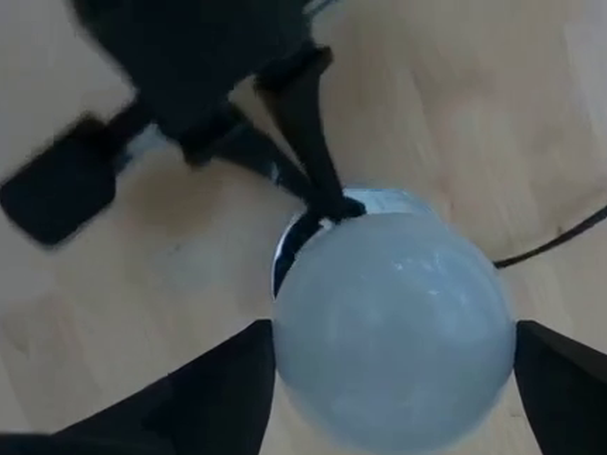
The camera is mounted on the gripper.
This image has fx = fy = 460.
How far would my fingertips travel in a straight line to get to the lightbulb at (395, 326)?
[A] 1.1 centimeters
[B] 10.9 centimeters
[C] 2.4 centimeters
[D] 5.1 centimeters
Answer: A
